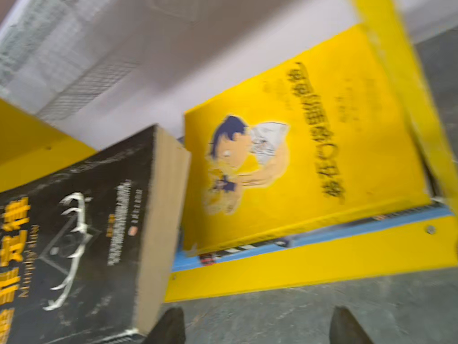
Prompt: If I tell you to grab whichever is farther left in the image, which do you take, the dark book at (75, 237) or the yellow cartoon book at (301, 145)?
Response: the dark book

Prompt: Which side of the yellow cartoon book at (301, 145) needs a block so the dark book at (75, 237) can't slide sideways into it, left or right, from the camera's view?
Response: left

